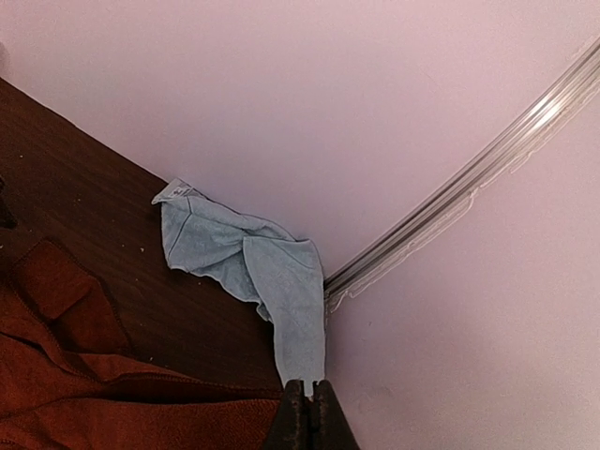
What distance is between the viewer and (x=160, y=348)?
37.8cm

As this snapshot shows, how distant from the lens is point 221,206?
0.547 meters

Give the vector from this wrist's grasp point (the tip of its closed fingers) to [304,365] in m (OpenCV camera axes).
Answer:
(-0.002, 0.179, 0.396)

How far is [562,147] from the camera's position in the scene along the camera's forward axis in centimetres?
35.1

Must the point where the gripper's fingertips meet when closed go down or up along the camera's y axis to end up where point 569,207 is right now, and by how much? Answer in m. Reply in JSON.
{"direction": "up", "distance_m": 0.074}

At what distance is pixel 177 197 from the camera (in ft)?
1.677

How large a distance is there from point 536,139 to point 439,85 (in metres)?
0.183

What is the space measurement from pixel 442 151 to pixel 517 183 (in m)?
0.134

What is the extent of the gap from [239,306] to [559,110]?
2.009ft

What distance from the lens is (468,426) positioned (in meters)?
0.284

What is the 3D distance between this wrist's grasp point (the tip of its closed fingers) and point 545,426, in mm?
305

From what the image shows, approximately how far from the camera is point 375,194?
543 mm

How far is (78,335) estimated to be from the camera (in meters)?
0.310

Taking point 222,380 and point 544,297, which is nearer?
point 544,297

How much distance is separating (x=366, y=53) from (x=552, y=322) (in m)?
0.416

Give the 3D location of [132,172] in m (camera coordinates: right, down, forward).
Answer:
(-0.318, -0.094, 0.524)

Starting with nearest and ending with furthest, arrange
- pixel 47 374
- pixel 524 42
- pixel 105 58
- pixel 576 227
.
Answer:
pixel 47 374, pixel 576 227, pixel 524 42, pixel 105 58

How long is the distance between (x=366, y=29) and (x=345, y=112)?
129mm

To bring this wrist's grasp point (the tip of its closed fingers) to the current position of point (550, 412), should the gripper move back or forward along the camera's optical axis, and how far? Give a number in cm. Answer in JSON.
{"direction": "forward", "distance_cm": 12.0}

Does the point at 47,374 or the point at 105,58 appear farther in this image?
the point at 105,58

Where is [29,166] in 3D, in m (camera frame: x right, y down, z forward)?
(-0.454, -0.093, 0.382)

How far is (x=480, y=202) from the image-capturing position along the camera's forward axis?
1.503ft

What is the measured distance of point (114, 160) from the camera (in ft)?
1.674

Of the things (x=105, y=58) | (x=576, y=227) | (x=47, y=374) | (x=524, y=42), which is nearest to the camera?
(x=47, y=374)

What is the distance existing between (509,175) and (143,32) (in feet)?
2.013

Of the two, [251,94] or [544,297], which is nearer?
[544,297]

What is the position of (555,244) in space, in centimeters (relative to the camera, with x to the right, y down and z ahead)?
(31.1, 2.6, 30.8)
